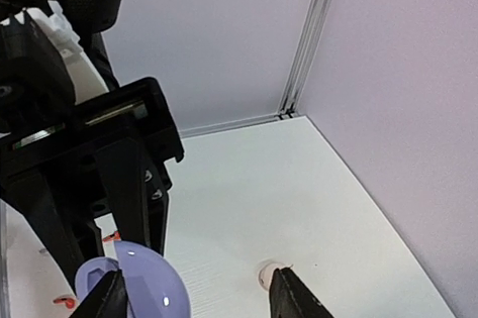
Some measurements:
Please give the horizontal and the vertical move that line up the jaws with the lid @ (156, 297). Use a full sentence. The planar move that aligns the end effector with the lid @ (156, 297) is 1.5 centimeters left and 2.0 centimeters down.
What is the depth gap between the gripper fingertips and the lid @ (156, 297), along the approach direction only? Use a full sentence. Looking down the gripper's axis, the fingertips are behind the lid @ (156, 297) by 0.9 centimeters.
